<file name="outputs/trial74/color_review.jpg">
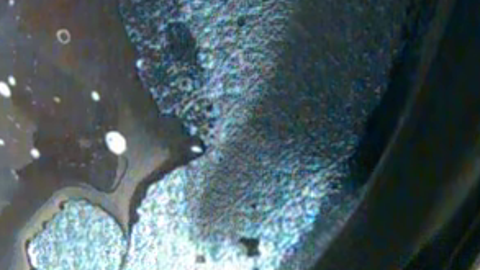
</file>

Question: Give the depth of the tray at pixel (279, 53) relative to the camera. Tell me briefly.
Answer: I'd say 8.9 cm.

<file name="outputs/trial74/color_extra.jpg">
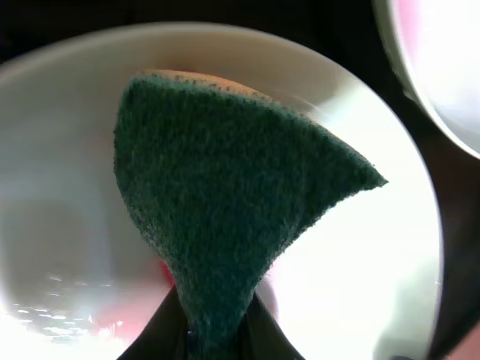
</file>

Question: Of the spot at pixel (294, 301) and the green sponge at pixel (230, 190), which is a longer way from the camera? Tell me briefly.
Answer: the spot at pixel (294, 301)

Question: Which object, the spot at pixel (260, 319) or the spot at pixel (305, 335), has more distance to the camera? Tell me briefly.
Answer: That's the spot at pixel (305, 335).

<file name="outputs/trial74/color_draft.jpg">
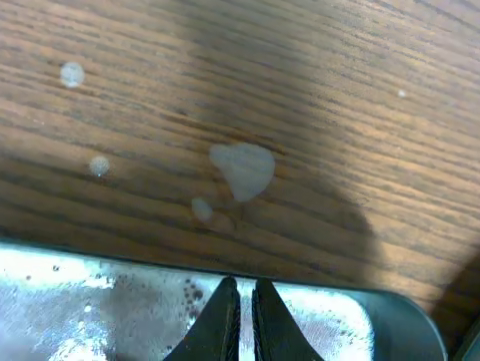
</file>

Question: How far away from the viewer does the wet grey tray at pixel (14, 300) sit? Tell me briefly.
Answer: Somewhere near 11.3 cm.

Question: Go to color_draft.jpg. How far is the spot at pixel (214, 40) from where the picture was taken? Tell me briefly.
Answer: The depth is 14.3 cm.

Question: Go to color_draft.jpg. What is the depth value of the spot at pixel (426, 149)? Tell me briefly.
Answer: Depth: 15.8 cm.

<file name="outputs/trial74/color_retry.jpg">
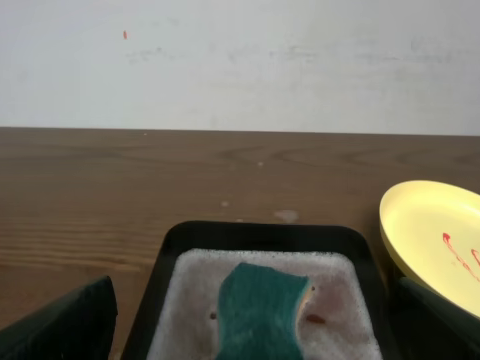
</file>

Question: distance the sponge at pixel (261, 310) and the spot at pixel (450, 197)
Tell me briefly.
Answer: Straight line: 26.8 cm.

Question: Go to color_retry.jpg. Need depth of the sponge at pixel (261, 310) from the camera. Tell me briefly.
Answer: Around 24.5 cm.

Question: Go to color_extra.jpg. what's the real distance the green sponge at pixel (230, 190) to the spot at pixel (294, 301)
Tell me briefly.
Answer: It's about 8.0 cm.

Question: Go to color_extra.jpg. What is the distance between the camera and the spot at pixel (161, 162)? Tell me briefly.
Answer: About 7.0 cm from the camera.

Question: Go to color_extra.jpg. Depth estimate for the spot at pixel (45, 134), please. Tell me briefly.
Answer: It's about 8.2 cm away.

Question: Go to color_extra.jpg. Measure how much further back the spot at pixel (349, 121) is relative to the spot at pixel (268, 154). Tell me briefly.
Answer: It's 3.5 cm farther away.

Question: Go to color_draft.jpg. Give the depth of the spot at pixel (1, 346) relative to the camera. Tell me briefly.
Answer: About 11.2 cm.

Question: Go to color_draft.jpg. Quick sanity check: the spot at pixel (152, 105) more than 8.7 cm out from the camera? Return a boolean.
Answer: true

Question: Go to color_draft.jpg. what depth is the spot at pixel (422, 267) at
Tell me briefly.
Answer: 15.1 cm or so.

